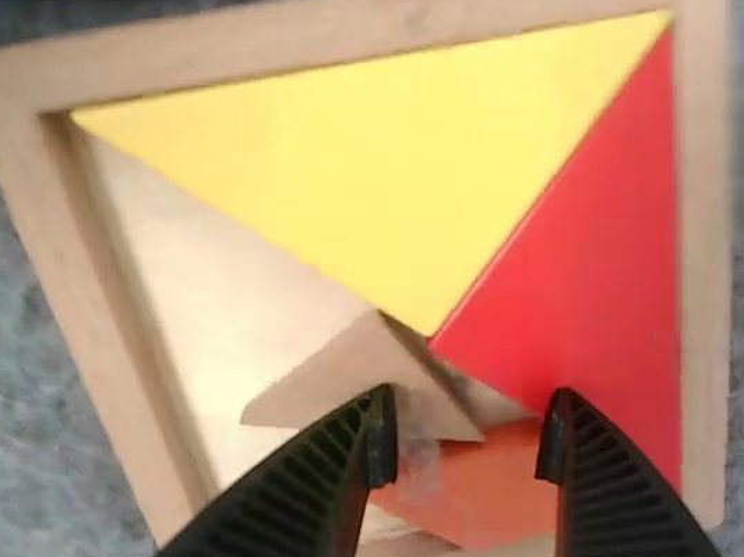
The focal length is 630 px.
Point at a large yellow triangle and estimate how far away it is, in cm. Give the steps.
Location: (394, 169)
Endpoints: (369, 61), (415, 329)
Size in pixels = √((415 - 369)² + (329 - 61)²) = 272 px
Real size ≈ 4.7 cm
Distance = focal length · real size / size in pixels = 630 · 4.7 / 272 = 10.9 cm
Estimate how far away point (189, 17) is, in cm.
9.8
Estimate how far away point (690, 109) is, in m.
0.11
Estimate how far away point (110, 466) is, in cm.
13.1
